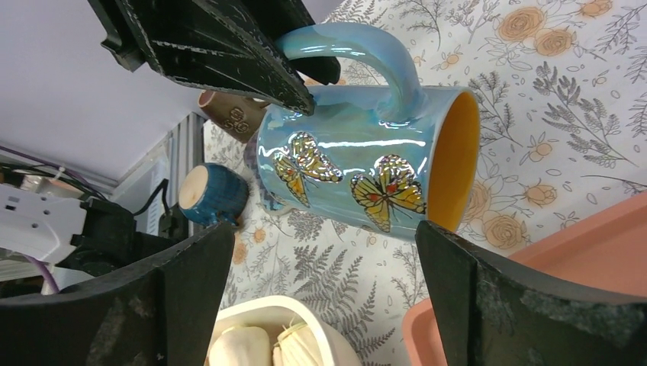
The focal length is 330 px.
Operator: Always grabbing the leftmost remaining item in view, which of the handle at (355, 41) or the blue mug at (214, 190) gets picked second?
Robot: The handle.
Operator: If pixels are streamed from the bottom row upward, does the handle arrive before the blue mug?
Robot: No.
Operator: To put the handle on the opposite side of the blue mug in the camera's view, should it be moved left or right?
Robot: Left.
